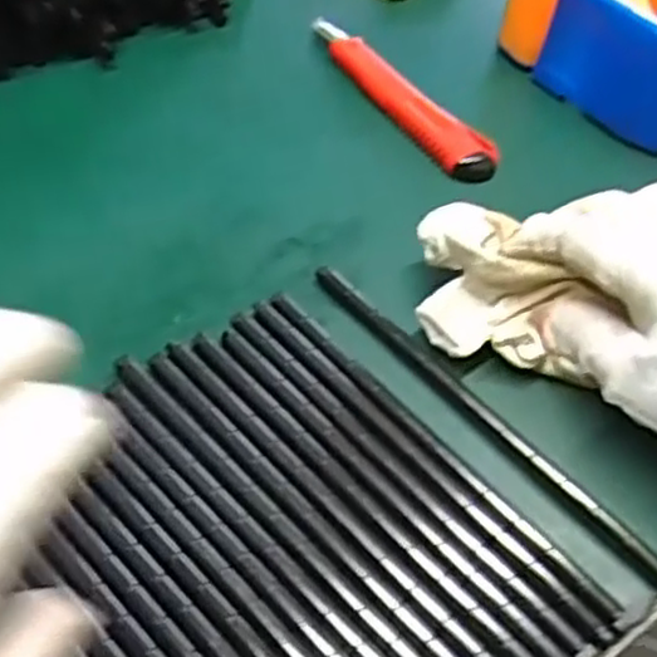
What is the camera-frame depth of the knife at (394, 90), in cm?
44.2
